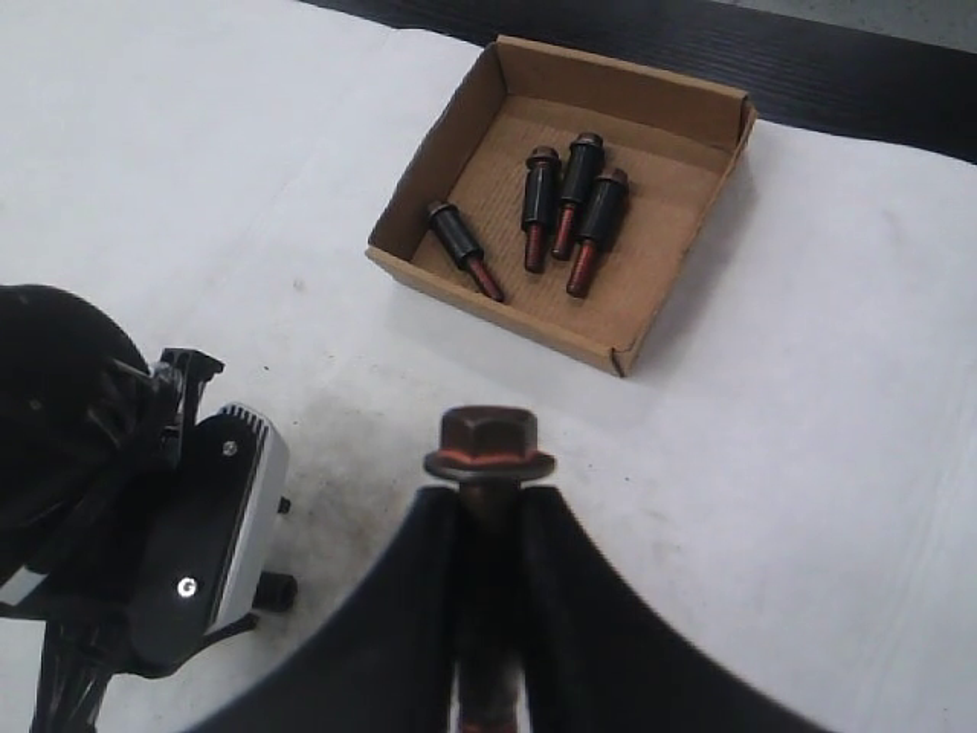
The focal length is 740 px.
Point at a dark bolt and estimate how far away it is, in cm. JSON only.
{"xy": [585, 164], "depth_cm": 41.7}
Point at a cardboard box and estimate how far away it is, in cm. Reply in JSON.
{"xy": [673, 129], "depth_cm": 42.3}
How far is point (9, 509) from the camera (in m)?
0.221
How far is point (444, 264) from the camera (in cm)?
43.7
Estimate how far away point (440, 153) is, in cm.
43.9
